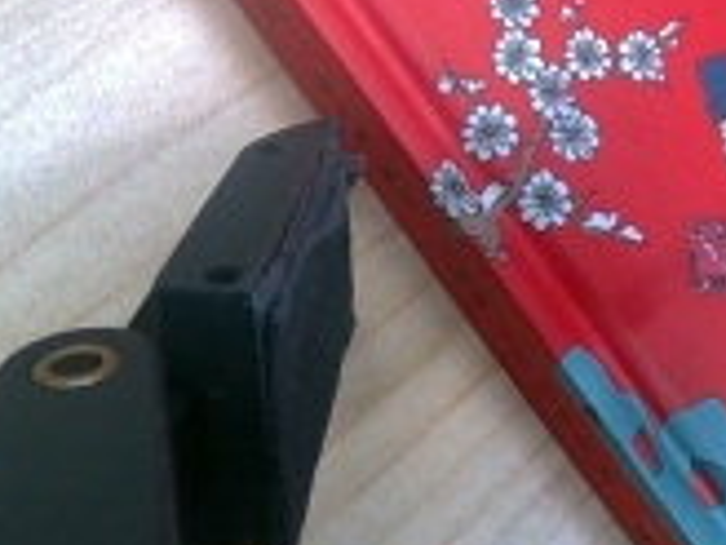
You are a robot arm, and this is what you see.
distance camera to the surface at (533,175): 11 cm.
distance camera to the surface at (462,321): 12 cm.
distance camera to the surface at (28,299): 10 cm.
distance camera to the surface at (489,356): 12 cm.
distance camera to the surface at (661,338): 12 cm.
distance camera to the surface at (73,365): 7 cm.
